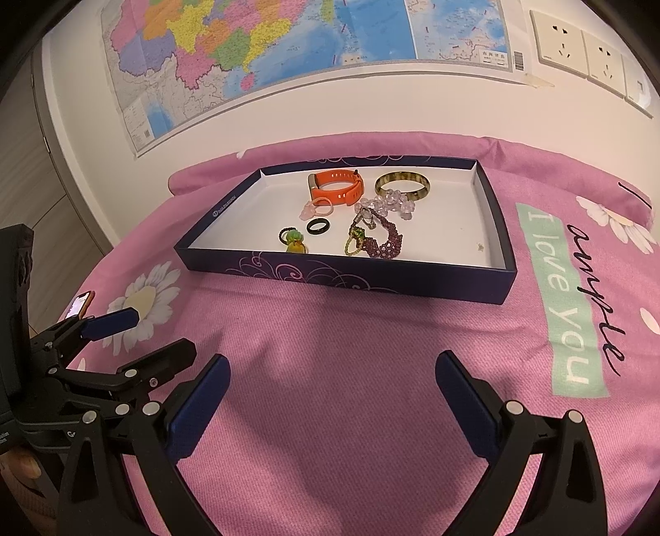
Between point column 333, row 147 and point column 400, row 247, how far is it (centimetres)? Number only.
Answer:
25.0
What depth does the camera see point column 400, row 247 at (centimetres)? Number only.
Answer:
18.3
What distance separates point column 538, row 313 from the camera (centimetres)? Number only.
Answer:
12.8
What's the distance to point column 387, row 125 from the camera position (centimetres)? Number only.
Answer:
31.3
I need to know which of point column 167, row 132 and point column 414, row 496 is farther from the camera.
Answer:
point column 167, row 132
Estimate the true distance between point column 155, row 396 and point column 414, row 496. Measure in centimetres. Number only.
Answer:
18.3
